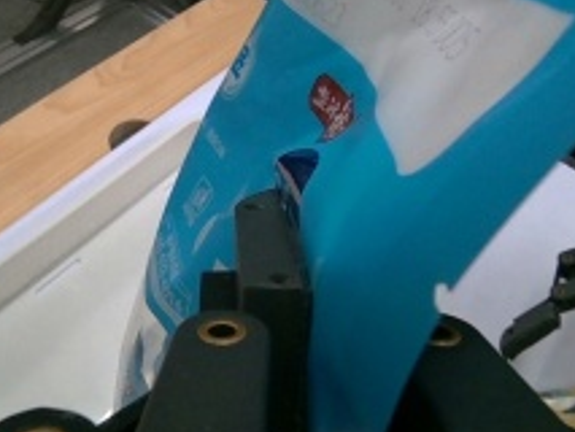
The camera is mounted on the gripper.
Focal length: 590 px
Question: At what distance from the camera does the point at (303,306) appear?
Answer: 8 cm

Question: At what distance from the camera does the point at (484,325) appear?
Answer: 42 cm

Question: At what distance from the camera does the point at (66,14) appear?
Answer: 151 cm

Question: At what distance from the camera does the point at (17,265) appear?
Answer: 32 cm

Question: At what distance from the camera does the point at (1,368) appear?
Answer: 31 cm

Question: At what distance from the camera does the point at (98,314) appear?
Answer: 34 cm

